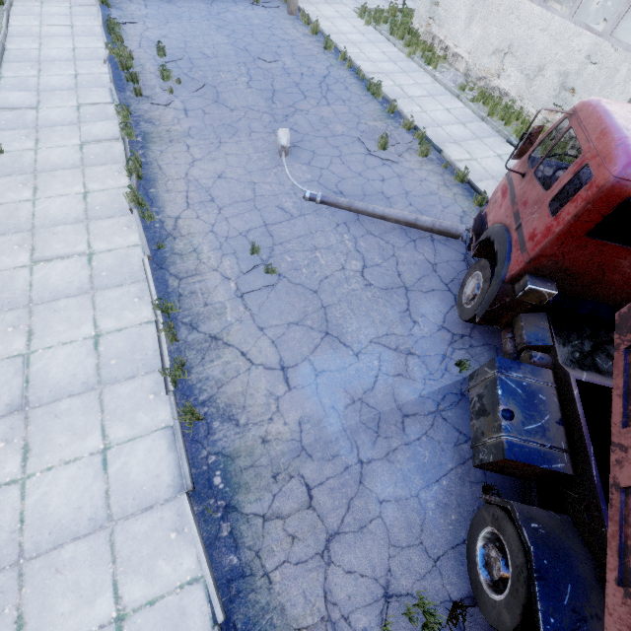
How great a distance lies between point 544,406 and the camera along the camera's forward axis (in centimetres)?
415

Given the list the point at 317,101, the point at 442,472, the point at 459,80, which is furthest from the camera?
the point at 459,80

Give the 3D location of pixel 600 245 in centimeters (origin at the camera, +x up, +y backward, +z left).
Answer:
(91, -409, -370)

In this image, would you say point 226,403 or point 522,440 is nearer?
point 522,440

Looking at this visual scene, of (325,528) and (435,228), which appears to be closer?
(325,528)

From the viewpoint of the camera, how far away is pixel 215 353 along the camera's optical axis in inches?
221

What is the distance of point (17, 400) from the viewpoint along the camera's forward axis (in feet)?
15.7

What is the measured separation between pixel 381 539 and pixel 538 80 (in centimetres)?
1508

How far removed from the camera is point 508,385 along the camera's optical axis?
4262 millimetres

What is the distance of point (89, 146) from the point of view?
8266mm

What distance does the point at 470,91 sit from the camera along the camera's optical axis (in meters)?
12.7

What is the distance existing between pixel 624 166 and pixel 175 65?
13453 millimetres

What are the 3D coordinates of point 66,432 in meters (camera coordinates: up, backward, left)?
(-1.74, -4.70, 3.70)

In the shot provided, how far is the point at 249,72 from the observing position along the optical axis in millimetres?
11531

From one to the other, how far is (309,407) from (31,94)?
12.1 m

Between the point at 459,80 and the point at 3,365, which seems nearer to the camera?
the point at 3,365

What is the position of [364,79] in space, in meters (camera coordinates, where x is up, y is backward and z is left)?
(9.23, -12.34, -1.91)

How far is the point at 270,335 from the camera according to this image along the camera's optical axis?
19.5ft

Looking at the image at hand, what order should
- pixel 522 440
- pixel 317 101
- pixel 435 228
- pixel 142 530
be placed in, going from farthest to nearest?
1. pixel 317 101
2. pixel 435 228
3. pixel 142 530
4. pixel 522 440

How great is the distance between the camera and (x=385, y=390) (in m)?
5.62

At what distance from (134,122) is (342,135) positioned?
6120 millimetres

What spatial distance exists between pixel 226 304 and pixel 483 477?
537cm

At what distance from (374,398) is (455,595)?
9.05 ft
